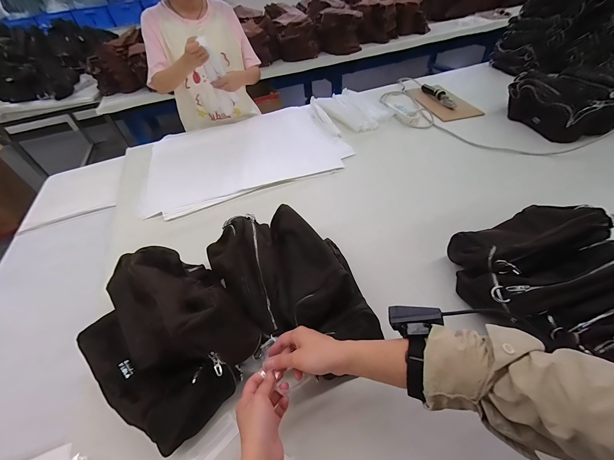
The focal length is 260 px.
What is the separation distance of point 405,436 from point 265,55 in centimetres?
275.2

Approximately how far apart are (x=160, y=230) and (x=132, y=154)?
59.7 centimetres

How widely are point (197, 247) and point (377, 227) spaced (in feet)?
1.756

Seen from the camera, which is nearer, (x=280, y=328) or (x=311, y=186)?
(x=280, y=328)

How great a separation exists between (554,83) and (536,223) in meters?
0.844

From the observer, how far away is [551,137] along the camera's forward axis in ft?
3.599

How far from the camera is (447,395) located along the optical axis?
0.295 m

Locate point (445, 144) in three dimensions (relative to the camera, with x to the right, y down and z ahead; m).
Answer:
(0.620, -0.384, 1.162)

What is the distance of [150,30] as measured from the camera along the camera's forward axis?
40.40 inches

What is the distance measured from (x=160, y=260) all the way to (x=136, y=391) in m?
0.208

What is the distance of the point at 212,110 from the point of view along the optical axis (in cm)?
123.8

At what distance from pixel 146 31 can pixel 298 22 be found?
1.692m

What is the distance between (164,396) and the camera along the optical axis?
40.0cm

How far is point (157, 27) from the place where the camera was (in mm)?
1025

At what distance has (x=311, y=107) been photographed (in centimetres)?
131.4

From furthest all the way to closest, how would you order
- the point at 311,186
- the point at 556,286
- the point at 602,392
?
1. the point at 311,186
2. the point at 556,286
3. the point at 602,392

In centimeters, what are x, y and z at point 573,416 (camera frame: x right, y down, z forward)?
(23.0, 16.1, 22.5)

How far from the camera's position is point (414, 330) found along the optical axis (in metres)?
0.346

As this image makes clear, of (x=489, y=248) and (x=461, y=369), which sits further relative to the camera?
(x=489, y=248)

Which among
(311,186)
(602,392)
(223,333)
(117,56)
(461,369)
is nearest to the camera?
(602,392)

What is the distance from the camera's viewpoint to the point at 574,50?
1327 mm

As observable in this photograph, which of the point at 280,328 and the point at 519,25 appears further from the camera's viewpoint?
the point at 519,25

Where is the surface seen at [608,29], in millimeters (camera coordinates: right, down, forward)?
(1365, -911, 1179)
